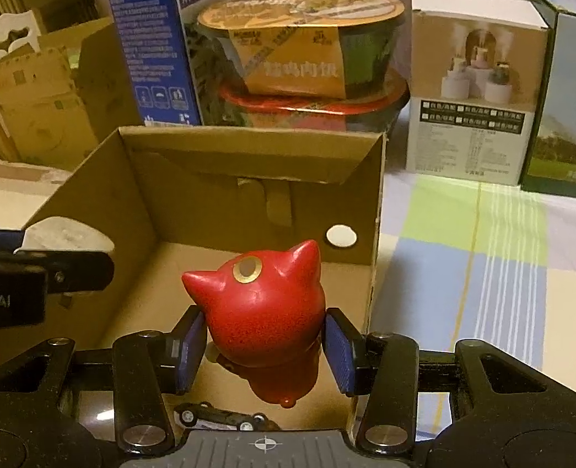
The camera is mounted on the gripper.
(1) From this vantage point, how far off is the red horned figurine @ (260, 311)? No need to be exact. Reply in plain English.
Solution: Somewhere near 123 mm.
(2) Is it the case that the spot at (73, 324) is closer to the camera than the spot at (345, 6)? Yes or no?
Solution: yes
(3) What's the depth to the table @ (542, 289)? No need to be exact. Reply in plain English.
Solution: That's 308 mm.
